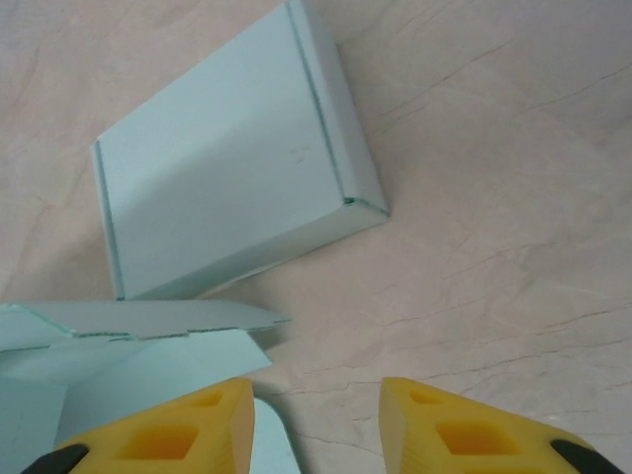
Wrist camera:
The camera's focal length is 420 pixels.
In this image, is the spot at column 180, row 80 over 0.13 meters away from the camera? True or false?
true

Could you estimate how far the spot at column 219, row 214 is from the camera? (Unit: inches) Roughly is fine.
Approximately 8 inches.

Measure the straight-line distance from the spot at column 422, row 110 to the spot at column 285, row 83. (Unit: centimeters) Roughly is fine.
They're about 7 centimeters apart.

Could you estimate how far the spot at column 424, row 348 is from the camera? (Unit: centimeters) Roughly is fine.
Roughly 19 centimeters.

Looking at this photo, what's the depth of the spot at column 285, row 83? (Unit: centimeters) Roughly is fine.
I'd say 18 centimeters.

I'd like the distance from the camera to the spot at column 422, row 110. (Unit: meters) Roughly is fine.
It's 0.20 meters away.

